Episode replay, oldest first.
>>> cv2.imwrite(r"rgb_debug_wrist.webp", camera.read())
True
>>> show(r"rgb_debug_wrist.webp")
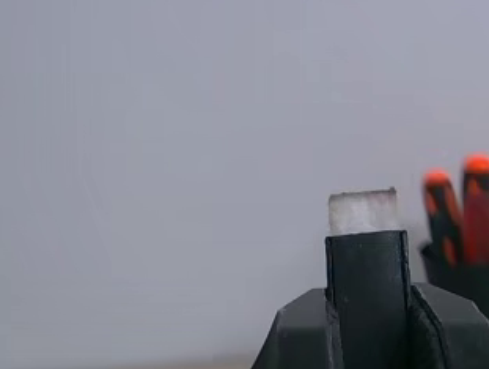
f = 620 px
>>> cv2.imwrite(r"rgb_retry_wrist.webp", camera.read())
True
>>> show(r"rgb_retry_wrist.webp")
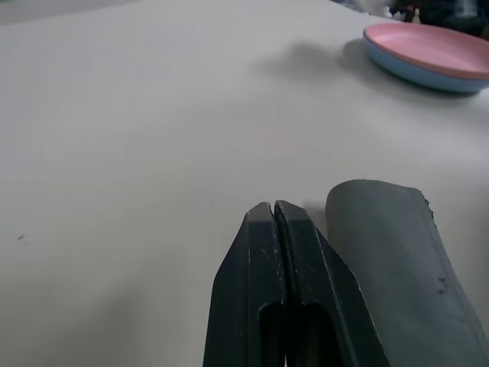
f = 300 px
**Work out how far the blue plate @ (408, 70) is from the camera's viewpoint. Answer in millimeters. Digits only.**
358

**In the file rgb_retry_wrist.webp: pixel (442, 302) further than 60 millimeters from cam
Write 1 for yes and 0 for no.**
1

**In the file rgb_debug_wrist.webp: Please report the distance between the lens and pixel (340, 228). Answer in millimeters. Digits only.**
100

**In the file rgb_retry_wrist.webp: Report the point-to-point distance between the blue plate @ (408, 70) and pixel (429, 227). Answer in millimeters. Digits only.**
266

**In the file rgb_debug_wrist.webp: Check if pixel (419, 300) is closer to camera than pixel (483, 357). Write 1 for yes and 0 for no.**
0

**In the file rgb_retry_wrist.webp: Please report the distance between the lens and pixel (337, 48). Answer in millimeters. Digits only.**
425

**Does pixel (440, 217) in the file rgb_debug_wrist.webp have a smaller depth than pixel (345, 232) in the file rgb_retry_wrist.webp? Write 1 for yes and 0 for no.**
0

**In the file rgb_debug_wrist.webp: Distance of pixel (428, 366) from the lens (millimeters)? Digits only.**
76

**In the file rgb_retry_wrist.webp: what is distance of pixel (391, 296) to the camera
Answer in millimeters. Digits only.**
134

